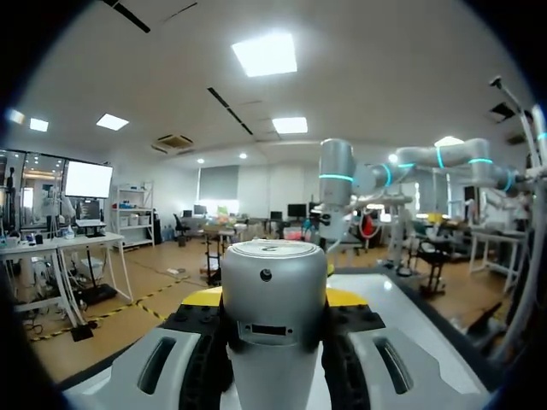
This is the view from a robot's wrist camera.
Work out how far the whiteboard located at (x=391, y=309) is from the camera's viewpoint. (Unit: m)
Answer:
about 0.365 m
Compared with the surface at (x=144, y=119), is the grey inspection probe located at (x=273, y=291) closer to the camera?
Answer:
yes
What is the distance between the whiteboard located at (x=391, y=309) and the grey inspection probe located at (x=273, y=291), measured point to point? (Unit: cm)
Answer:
about 48.6 cm
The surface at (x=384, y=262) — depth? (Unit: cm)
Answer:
about 211.6 cm
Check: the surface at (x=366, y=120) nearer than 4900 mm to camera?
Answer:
yes
